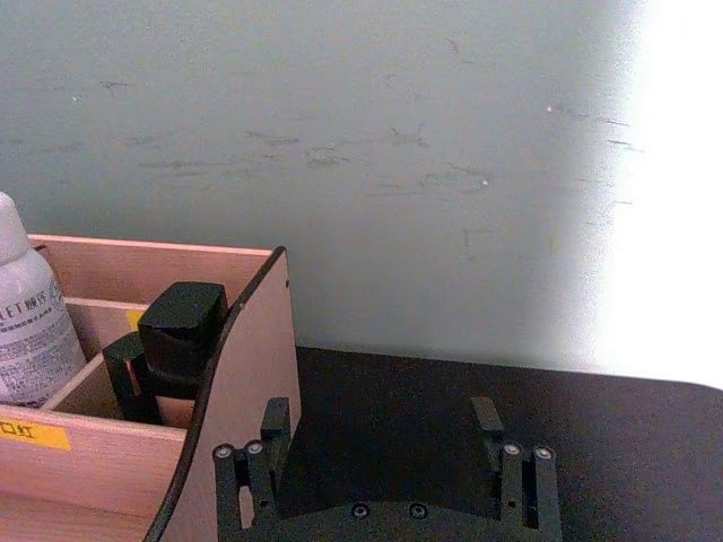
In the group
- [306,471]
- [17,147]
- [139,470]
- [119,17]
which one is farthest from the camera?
[17,147]

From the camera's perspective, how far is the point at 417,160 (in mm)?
325

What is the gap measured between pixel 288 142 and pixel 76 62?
16.8 cm

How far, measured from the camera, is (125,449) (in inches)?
7.50

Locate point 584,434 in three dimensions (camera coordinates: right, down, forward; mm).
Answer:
(160, 115, 312)

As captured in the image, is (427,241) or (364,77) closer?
(364,77)

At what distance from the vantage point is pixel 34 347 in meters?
0.206

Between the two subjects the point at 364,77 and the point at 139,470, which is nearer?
the point at 139,470

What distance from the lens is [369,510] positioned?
0.110m

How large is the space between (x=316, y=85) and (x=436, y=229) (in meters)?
0.138

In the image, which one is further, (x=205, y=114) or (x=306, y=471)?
(x=205, y=114)

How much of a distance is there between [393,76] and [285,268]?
0.494 ft

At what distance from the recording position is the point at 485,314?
1.234 ft

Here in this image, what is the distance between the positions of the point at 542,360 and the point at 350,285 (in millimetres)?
180

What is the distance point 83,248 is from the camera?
0.287m

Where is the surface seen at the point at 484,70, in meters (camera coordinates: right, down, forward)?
(0.083, -0.132, 0.291)

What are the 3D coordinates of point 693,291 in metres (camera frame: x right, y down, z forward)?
(0.257, 0.016, 0.339)

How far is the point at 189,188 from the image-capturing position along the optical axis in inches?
14.29

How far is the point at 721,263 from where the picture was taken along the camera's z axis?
32.6 cm

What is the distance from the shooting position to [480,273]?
359mm

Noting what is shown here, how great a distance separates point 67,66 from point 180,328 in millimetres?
273

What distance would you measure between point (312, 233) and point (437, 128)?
0.128m

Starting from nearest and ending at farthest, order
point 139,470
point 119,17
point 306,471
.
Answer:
point 139,470 < point 306,471 < point 119,17
